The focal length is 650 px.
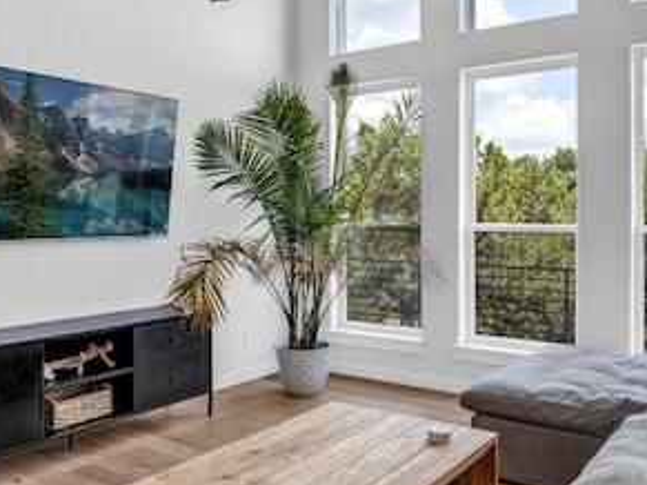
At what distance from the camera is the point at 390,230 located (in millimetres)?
4991

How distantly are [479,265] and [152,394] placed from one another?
2372 millimetres

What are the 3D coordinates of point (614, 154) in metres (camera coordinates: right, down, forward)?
(1.82, -0.55, 3.94)

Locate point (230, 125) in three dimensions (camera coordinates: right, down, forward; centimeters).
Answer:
(-67, -86, 487)

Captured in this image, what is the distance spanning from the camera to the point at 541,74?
435 centimetres

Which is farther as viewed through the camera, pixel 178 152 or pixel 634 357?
pixel 178 152

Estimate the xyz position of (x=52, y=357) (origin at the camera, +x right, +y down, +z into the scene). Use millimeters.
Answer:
(-1460, 621, 3654)

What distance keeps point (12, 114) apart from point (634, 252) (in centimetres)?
366

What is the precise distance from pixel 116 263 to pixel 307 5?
2.65 metres

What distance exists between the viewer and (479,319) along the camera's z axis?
4.67 meters

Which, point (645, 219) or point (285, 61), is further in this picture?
point (285, 61)

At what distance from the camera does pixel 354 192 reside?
4788 millimetres

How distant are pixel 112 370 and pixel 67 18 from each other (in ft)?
6.78

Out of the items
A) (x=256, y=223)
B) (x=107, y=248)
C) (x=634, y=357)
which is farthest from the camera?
(x=256, y=223)

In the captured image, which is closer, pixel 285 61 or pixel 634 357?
pixel 634 357

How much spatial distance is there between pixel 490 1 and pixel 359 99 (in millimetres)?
1265

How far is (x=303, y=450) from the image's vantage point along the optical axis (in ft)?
8.08

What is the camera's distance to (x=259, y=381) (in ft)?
16.7

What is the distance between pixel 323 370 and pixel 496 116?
7.19 ft

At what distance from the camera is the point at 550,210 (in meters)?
4.31

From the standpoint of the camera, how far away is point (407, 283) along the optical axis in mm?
5013

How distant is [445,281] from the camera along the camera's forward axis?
4.68m

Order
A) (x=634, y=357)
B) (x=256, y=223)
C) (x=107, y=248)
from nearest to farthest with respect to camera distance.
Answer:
(x=634, y=357)
(x=107, y=248)
(x=256, y=223)
